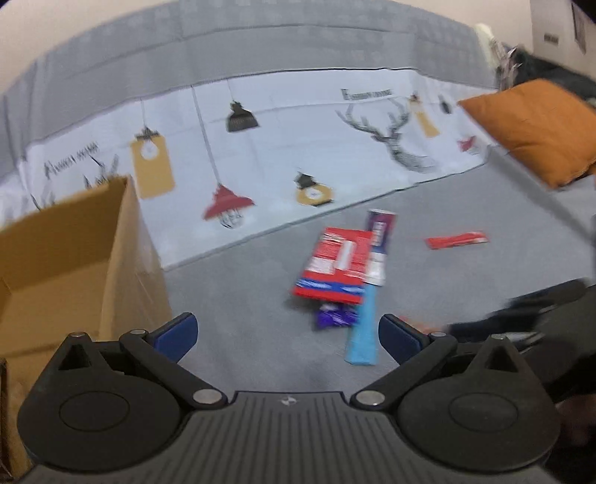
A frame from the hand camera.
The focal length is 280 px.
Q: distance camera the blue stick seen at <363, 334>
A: Roughly 24.0 centimetres
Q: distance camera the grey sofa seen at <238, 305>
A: Roughly 28.6 centimetres
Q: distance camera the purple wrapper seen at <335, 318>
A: Roughly 24.8 centimetres
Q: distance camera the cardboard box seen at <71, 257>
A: Roughly 28.3 centimetres
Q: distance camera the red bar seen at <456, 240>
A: Roughly 33.6 centimetres
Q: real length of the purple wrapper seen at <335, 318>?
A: Roughly 4.0 centimetres
